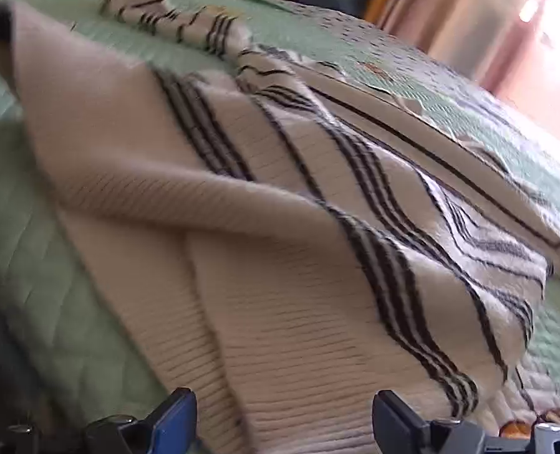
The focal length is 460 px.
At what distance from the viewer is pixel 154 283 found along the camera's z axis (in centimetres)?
20.0

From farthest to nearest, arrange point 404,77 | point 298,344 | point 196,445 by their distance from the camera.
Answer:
point 404,77, point 298,344, point 196,445

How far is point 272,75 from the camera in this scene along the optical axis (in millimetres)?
430

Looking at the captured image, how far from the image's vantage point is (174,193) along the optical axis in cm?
21.6

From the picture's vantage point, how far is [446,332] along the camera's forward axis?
0.217m

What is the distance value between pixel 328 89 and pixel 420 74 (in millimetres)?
813

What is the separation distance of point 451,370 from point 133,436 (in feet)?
0.539

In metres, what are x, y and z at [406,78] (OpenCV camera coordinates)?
(0.278, -0.339, 0.981)

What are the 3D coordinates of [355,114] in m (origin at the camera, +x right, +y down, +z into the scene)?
(0.080, -0.122, 0.489)

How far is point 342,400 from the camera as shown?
0.177 m

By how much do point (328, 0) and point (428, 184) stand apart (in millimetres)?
2347

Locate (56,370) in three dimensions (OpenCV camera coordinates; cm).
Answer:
(-8.7, 5.4, 16.0)

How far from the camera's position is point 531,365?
10.42 inches

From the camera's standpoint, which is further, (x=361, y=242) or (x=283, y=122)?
(x=283, y=122)

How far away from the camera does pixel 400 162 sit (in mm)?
308

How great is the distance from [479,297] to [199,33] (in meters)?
0.461

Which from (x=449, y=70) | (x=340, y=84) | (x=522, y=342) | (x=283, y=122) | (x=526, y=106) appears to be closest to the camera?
(x=522, y=342)

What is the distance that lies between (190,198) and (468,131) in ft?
2.362

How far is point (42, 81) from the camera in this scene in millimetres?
219

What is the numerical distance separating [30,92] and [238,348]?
0.562 feet

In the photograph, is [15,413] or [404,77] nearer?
[15,413]

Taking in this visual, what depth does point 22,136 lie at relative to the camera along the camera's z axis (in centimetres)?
26.1
